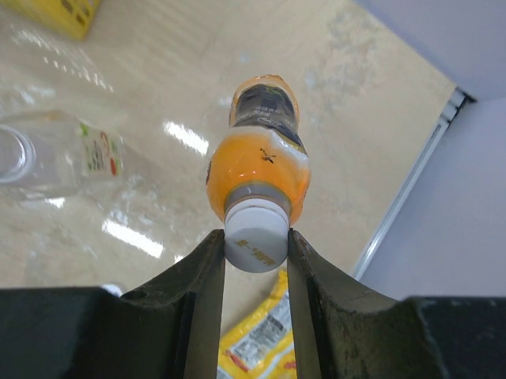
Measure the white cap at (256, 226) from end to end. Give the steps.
Real size ≈ 3.3 cm
Edge pixels: (256, 199), (256, 272)
Apparent size = 272 - 199 = 73 px
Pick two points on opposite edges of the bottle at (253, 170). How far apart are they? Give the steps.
Real size ≈ 5.3 cm
Edge pixels: (211, 159), (308, 186)
Apparent size = √((308 - 211)² + (186 - 159)²) = 101 px
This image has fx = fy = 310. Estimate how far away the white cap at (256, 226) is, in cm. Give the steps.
Depth = focal length · real size / apparent size = 310 · 3.3 / 73 = 14.0 cm
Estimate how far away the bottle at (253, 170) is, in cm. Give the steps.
Depth = focal length · real size / apparent size = 310 · 5.3 / 101 = 16.3 cm
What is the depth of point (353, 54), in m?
0.50
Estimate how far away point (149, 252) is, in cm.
46.7
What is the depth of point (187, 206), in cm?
47.2
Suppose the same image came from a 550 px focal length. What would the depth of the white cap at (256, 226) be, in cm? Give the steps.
Depth = focal length · real size / apparent size = 550 · 3.3 / 73 = 24.9 cm
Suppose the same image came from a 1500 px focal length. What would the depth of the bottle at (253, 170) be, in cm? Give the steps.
Depth = focal length · real size / apparent size = 1500 · 5.3 / 101 = 78.7 cm
